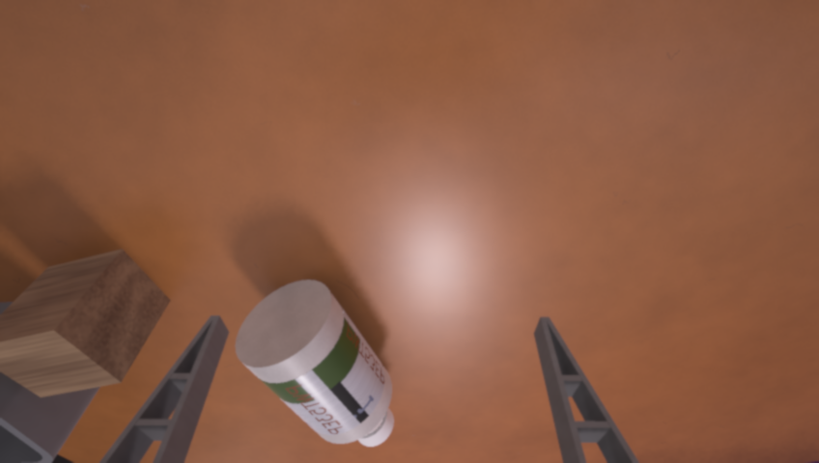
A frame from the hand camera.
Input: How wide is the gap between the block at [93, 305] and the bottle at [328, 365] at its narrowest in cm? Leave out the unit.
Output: 5.4
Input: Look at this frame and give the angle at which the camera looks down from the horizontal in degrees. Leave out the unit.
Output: 52
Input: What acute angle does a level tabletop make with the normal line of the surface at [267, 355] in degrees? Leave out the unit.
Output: 0
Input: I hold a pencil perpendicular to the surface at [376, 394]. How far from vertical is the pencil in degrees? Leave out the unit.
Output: 66
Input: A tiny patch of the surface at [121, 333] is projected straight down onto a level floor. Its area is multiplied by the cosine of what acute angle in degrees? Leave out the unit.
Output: 90
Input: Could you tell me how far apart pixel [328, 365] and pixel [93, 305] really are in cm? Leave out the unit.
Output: 12.3
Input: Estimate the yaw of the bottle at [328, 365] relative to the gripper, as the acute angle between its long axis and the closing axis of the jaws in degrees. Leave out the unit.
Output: 69
